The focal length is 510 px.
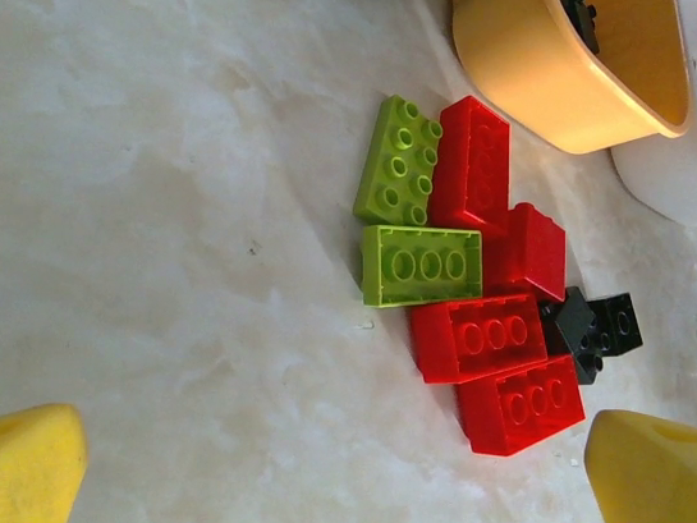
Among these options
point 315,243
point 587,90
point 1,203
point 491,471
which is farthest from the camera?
point 587,90

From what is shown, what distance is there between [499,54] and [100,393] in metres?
0.239

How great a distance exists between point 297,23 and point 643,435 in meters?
0.200

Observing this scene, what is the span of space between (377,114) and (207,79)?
84mm

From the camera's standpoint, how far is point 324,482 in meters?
0.178

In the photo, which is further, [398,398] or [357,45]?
[357,45]

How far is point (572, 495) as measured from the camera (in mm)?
265

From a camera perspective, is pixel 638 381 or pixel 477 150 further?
pixel 638 381

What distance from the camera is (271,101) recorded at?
0.652 feet

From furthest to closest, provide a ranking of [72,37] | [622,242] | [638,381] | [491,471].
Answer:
[622,242] > [638,381] > [491,471] > [72,37]

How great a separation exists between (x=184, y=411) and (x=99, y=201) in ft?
0.228

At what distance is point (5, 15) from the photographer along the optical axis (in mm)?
144

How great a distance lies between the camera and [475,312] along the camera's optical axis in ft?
0.713

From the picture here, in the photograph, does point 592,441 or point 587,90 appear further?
point 587,90

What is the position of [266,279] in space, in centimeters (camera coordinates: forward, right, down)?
(18.1, -2.9, 0.6)

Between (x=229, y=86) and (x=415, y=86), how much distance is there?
107 millimetres

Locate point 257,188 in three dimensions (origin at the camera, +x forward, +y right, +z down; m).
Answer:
(0.186, -0.034, -0.027)

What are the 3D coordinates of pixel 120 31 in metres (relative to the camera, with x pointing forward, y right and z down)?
(0.165, -0.077, -0.078)

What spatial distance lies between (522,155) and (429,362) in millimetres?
160

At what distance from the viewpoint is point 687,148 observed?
0.331 meters

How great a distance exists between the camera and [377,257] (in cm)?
19.3

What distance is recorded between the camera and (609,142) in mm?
307

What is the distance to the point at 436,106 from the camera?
0.264 metres
